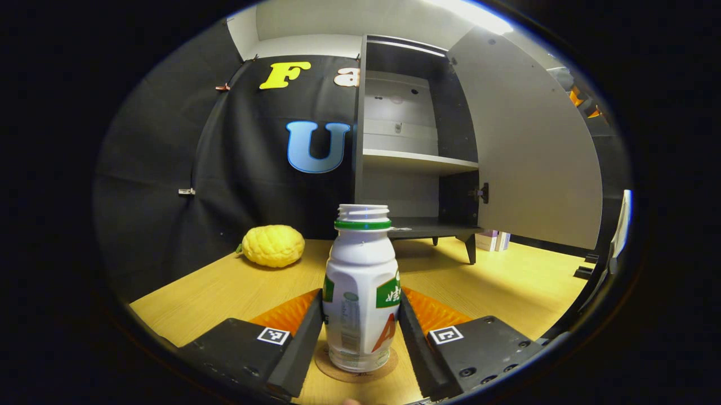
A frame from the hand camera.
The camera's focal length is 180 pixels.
Q: Compared with the bottle at (360, 292), is the surface at (319, 117) closer to the camera? (Y/N)
A: N
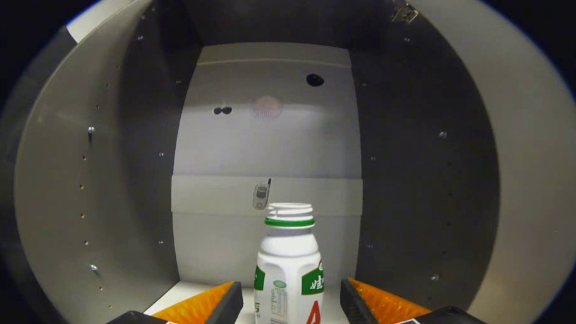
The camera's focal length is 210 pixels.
Q: Compared with the surface at (410, 224), is the surface at (441, 165) closer to the camera? (Y/N)
A: Y
